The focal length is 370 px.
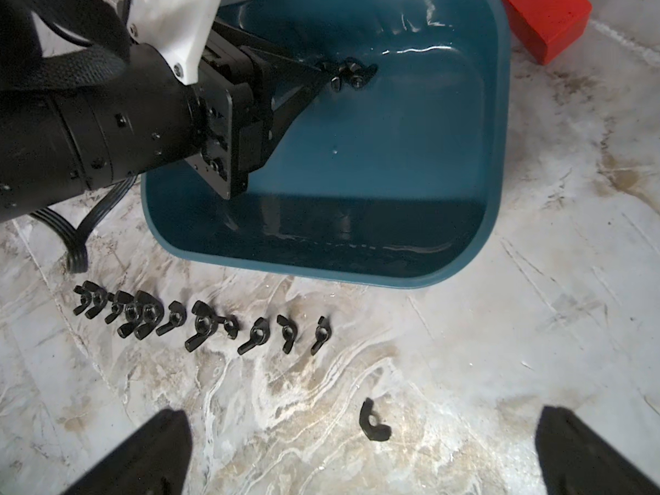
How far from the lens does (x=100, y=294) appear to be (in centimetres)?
39.3

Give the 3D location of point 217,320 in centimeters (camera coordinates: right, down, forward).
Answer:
(-9.1, 5.5, 32.3)

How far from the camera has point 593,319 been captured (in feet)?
0.672

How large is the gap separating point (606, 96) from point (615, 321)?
123mm

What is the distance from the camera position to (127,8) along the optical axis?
0.561 ft

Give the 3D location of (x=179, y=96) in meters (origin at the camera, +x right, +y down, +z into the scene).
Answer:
(-0.070, -0.066, 0.176)

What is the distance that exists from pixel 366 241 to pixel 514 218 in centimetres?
10.0

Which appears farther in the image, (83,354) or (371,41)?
(83,354)

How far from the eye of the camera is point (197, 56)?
168 mm

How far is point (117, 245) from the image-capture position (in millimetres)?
390

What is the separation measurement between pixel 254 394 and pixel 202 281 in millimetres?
100

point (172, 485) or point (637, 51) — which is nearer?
point (172, 485)

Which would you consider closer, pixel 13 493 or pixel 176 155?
pixel 176 155

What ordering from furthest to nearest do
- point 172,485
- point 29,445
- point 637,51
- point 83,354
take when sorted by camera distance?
point 29,445
point 83,354
point 637,51
point 172,485

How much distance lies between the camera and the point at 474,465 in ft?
0.781

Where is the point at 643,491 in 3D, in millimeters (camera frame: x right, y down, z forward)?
(56, 41, 64)

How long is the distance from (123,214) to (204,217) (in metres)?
0.131

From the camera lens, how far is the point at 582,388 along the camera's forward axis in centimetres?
20.9

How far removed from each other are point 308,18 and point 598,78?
18.6cm

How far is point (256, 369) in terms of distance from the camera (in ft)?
1.032

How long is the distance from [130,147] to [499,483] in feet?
0.884

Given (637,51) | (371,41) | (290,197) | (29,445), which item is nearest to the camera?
(637,51)

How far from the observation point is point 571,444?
82mm
